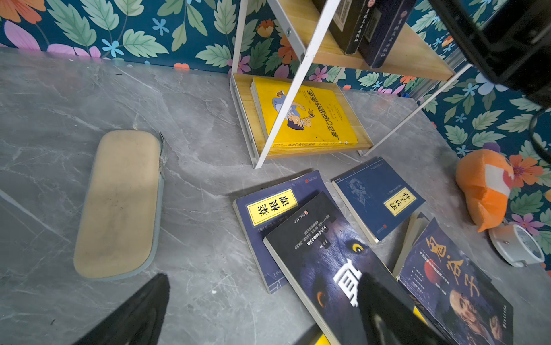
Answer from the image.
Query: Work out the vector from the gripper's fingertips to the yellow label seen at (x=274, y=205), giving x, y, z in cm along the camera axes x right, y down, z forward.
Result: [1.7, -0.4, 21.8]
